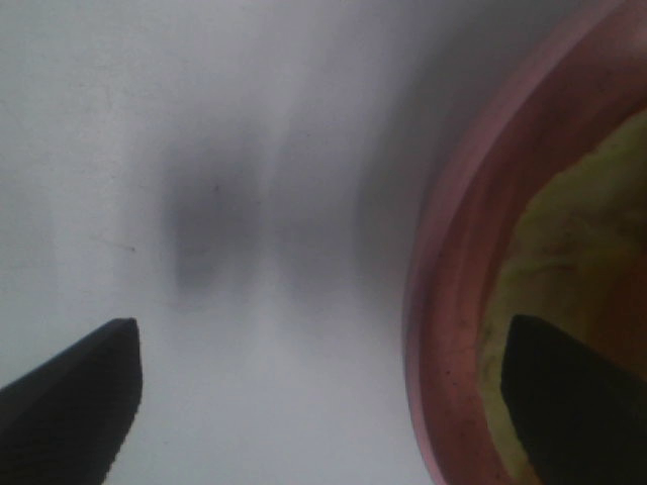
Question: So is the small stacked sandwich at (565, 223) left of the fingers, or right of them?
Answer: right

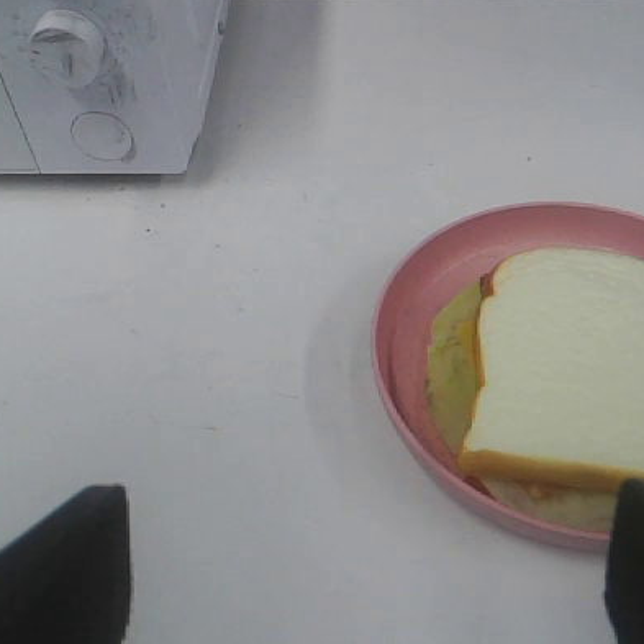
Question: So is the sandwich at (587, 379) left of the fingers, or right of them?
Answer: right

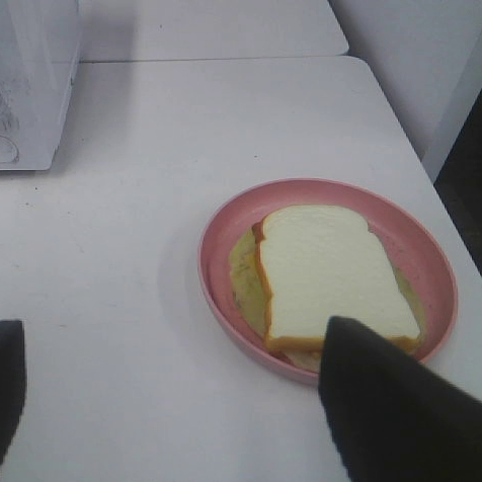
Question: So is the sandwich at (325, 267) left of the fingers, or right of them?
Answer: right

